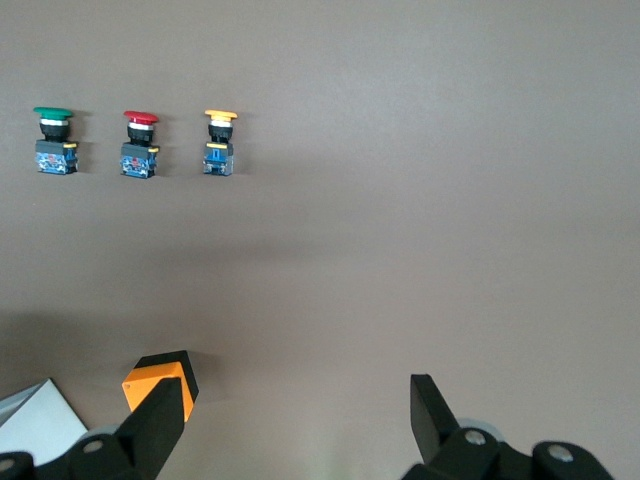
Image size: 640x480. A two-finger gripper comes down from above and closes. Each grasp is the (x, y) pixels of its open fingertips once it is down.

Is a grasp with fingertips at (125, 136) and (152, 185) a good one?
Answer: Yes

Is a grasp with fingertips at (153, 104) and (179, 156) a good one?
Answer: No

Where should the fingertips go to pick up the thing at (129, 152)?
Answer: [[120, 139], [168, 150]]

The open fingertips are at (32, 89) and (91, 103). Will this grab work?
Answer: No

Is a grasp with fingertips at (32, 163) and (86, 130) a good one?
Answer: Yes

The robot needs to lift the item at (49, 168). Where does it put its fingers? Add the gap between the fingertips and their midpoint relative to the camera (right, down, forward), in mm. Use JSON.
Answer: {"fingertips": [[38, 137], [86, 145]], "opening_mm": 58, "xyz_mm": [-327, -126, 483]}

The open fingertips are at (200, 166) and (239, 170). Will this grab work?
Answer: Yes

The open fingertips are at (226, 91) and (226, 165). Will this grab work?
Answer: No

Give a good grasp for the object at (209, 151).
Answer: [[201, 141], [241, 145]]

